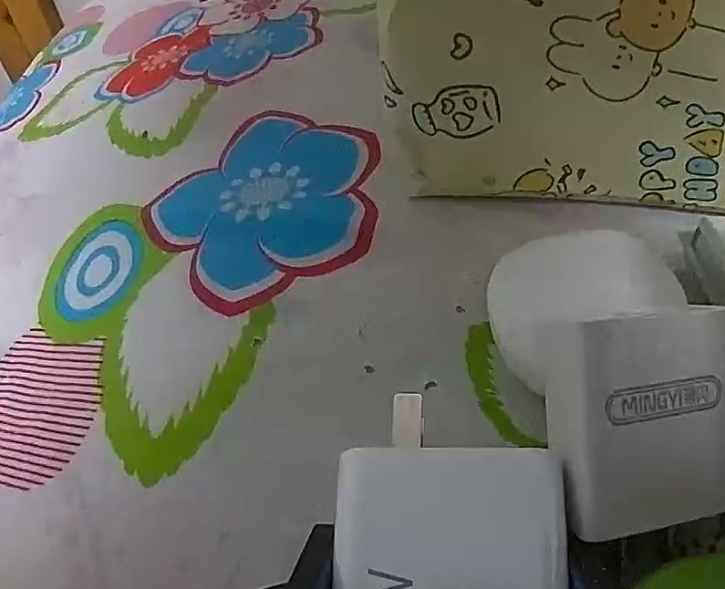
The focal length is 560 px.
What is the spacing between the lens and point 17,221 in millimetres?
216

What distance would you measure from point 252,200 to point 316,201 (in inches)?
0.94

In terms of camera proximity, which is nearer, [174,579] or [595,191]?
[174,579]

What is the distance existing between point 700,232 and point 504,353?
0.239 ft

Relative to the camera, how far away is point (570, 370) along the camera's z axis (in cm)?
10.1

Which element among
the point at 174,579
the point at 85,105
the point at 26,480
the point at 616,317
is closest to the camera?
the point at 616,317

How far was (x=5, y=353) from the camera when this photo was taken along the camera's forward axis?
0.175 metres

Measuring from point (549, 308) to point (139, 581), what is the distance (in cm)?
12.7

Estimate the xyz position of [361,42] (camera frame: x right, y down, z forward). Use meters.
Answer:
(-0.004, -0.123, 0.254)

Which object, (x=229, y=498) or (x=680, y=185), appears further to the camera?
(x=680, y=185)

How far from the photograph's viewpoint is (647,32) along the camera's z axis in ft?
0.371

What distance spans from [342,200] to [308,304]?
0.141 feet

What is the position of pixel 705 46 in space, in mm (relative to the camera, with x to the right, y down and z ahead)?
(81, -67, 112)

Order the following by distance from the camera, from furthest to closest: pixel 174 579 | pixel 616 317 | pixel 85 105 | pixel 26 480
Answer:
pixel 85 105, pixel 26 480, pixel 174 579, pixel 616 317

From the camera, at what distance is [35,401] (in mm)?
160

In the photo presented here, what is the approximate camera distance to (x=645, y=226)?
0.545ft

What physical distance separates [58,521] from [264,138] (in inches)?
6.09

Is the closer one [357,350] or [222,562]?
[222,562]

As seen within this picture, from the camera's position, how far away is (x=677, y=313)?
0.098 metres

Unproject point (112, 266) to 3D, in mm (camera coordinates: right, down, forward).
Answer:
(-90, -13, 188)

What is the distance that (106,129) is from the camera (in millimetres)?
244

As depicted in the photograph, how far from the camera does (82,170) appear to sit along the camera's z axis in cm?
22.7

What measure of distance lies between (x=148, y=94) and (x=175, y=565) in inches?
8.71
